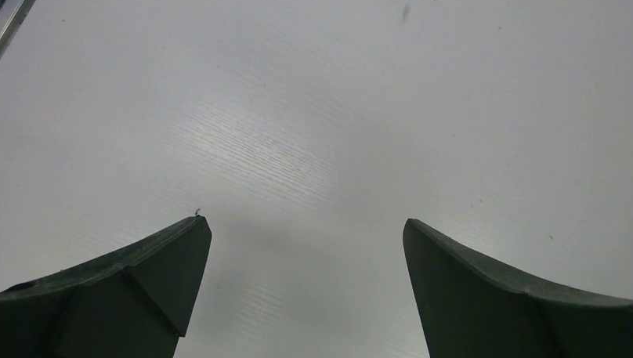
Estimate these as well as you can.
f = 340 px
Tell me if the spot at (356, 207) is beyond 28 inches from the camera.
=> no
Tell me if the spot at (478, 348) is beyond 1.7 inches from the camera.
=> yes
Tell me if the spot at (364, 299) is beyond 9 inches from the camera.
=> yes
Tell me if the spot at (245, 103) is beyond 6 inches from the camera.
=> yes
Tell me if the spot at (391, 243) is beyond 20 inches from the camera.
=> no
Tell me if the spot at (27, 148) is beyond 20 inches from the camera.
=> no
